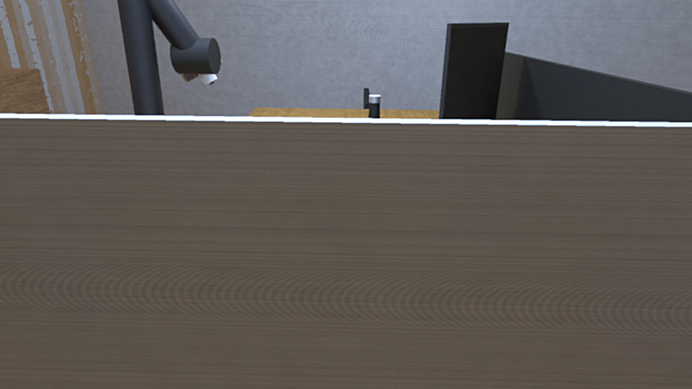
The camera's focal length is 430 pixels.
Query: How far into the scene is the spot at (112, 190), counting from the camera?
A. 80.7cm
B. 51.3cm
Result: B
Query: What's the range from the camera to the spot at (505, 152)?
A. 48.5cm
B. 24.8cm
Result: A
Query: Determine whether the spot at (284, 290) is located at a distance greater than 24cm from the camera.
A. No
B. Yes
Result: B
Query: What is the direct line distance between the spot at (164, 13) and the spot at (495, 97)?
A. 93.6cm
B. 164.9cm
Result: A
Query: the camera and the spot at (316, 383) more than 100cm apart?
A. No
B. Yes
Result: A
Query: I want to know how far the spot at (471, 44) is from the camera.
A. 95.6cm
B. 50.5cm
Result: A
Query: From the camera, how far is the spot at (495, 97)?
A. 65.6cm
B. 32.7cm
C. 131.8cm
D. 16.3cm
Result: C
Query: Compute the norm of the vector from the spot at (284, 290) to the spot at (471, 44).
A. 12.4cm
B. 22.0cm
C. 70.2cm
D. 39.3cm
Result: C
